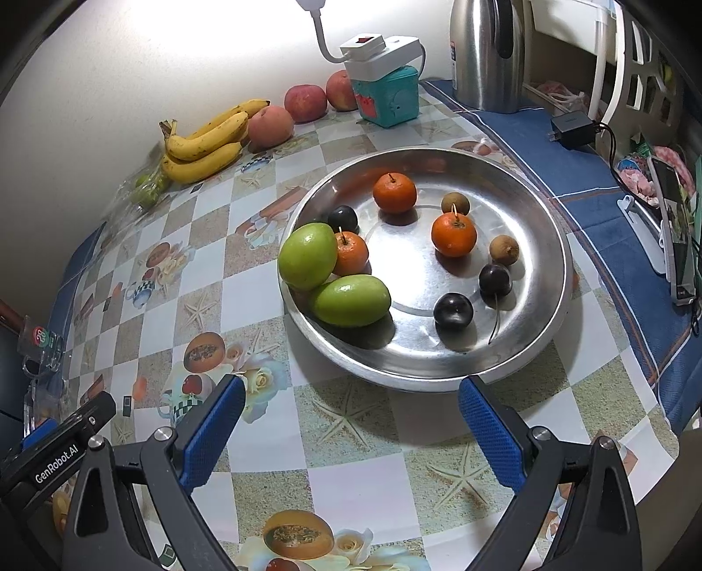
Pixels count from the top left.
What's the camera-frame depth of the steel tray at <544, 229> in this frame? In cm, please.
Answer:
17.8
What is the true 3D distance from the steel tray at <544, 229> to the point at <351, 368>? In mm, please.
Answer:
194
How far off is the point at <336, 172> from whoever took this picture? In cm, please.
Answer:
24.3
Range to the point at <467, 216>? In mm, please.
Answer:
226
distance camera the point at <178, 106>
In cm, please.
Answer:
35.1
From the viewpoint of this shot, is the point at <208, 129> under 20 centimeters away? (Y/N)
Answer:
N.
